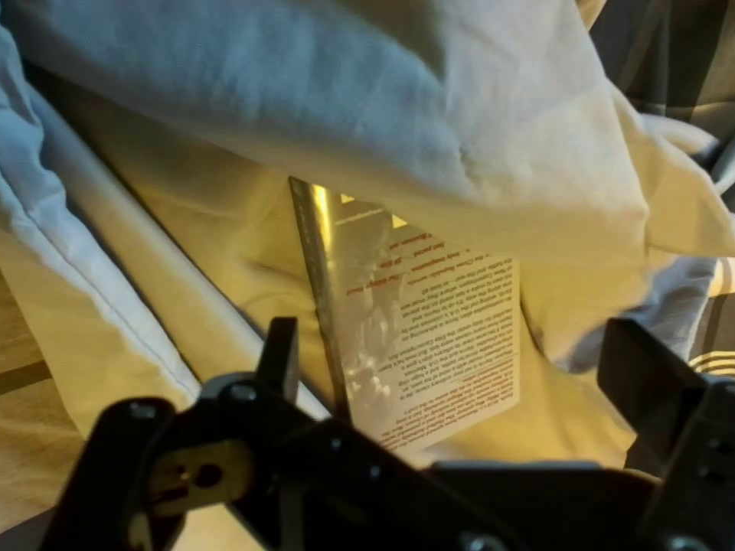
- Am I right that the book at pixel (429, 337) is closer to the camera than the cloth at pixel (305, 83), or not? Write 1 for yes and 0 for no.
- 0
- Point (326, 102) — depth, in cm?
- About 19.5 centimetres
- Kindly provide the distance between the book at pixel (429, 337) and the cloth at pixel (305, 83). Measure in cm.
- About 14.3 centimetres
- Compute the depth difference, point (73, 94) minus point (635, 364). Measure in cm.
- About 4.2 centimetres
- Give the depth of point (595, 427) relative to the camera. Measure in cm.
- About 39.1 centimetres
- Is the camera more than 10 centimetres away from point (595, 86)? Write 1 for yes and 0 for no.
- 1
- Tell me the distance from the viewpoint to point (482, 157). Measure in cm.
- About 21.9 centimetres
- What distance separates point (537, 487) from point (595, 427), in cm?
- About 33.2 centimetres
